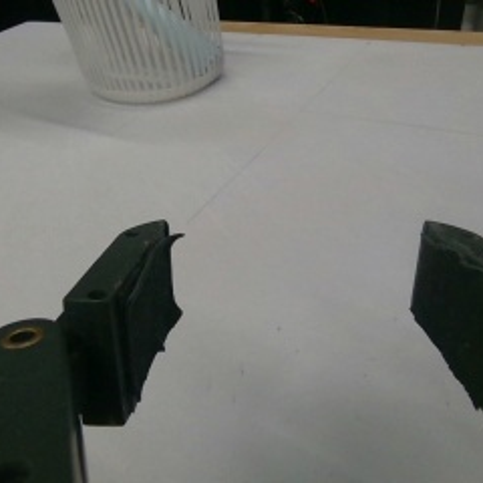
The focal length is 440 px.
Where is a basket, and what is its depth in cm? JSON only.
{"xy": [139, 47], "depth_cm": 31.3}
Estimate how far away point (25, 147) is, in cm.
32.2
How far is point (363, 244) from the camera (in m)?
0.204
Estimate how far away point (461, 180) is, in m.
0.230
